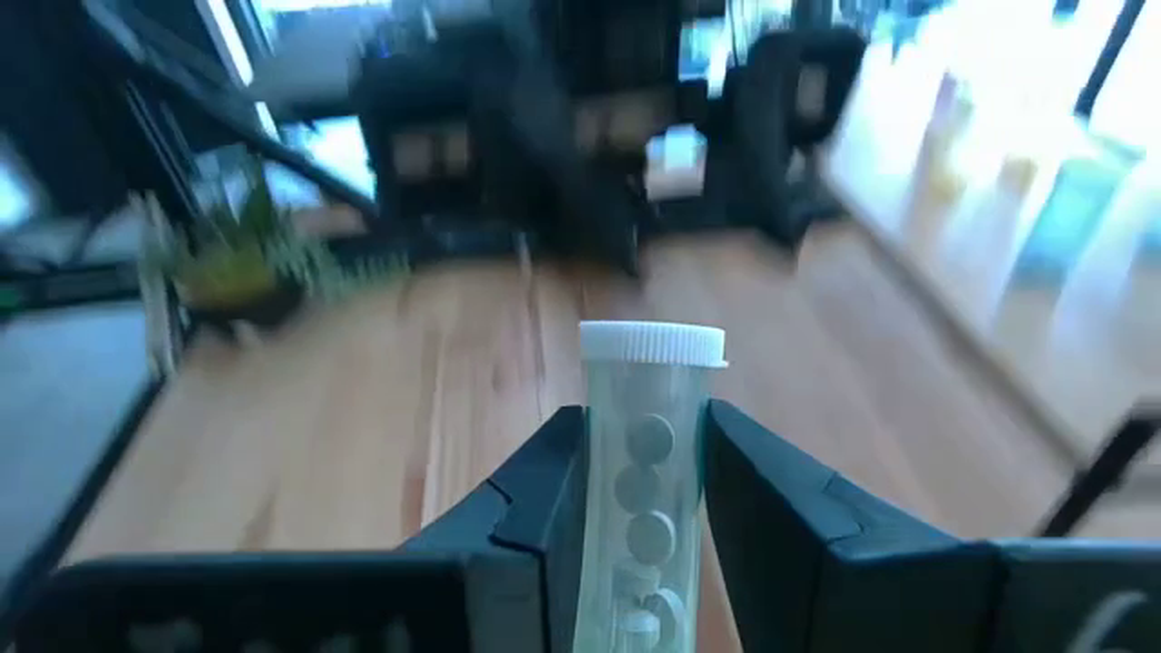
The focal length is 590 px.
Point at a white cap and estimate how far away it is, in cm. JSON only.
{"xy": [663, 343], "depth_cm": 9.9}
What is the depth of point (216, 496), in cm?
39.8
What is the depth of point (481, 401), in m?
0.450
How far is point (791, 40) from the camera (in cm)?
21.2
